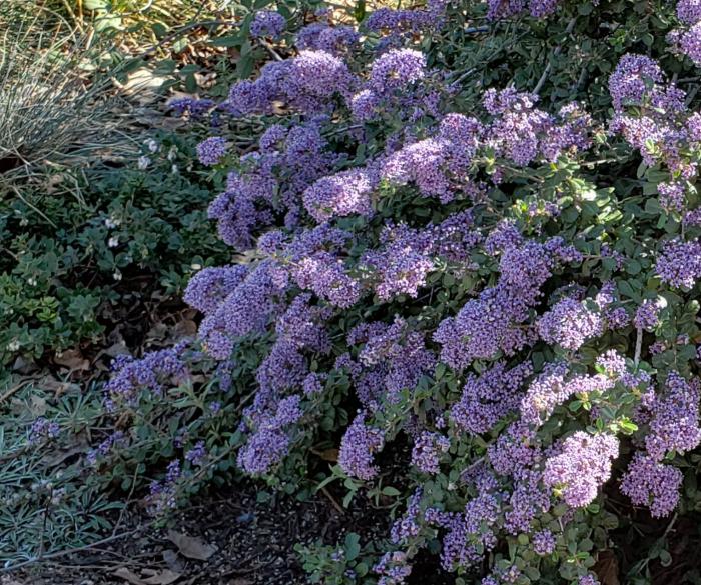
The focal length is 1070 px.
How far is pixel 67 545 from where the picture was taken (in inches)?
115

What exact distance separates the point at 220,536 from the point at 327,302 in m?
0.73

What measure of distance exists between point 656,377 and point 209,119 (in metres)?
2.81

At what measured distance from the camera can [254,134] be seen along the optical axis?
434 centimetres

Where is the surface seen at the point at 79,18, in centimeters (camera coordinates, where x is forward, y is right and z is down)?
(530, -135, -136)

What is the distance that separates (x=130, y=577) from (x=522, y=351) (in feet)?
3.92

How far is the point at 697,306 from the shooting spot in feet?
6.99

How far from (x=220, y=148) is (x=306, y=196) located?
47 centimetres

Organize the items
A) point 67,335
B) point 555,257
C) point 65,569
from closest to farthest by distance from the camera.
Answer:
1. point 555,257
2. point 65,569
3. point 67,335

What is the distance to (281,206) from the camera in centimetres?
293

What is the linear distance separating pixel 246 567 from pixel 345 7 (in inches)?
79.5

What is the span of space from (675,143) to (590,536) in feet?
2.80

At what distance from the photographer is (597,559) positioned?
7.77 ft

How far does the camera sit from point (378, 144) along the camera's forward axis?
3.04 metres

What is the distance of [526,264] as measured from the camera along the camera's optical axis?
2.16 meters

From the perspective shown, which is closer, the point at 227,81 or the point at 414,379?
the point at 414,379

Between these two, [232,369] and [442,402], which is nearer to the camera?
[442,402]

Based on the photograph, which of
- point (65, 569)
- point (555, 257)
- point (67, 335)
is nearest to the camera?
point (555, 257)

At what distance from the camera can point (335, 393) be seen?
271 centimetres

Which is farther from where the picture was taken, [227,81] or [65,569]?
[227,81]

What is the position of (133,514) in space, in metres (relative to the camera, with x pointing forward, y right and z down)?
(3.01, -0.61, 0.63)

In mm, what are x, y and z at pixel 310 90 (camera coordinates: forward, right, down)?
(2930, -109, -555)

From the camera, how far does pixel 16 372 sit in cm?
366
